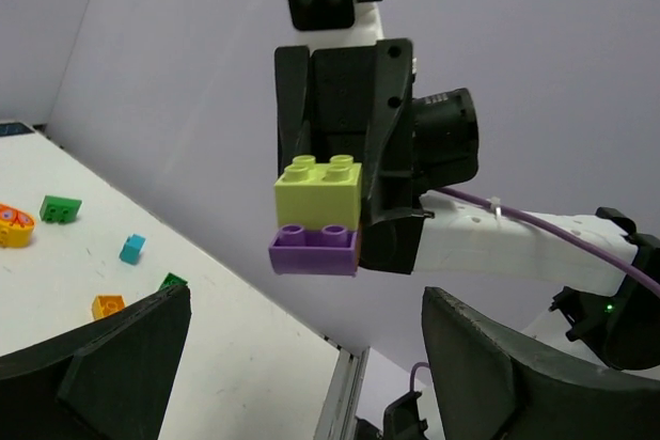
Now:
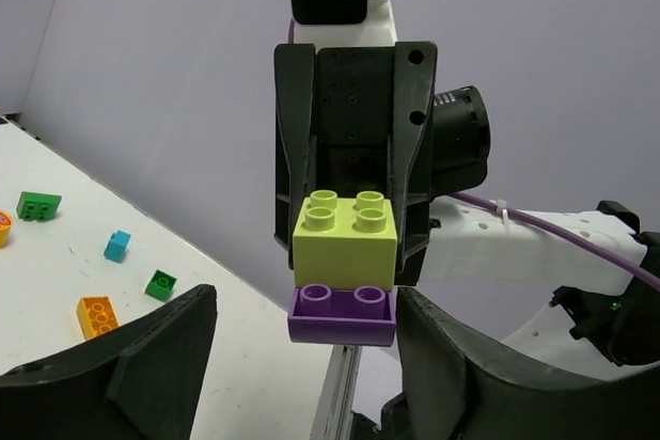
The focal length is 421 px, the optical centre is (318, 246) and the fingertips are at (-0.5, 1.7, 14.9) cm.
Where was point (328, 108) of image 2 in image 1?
[322, 100]
